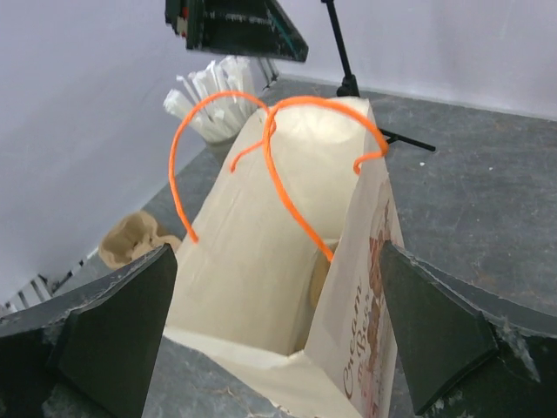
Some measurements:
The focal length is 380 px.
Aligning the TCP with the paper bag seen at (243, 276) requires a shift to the left.
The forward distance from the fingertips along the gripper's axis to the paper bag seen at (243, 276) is 79 mm.
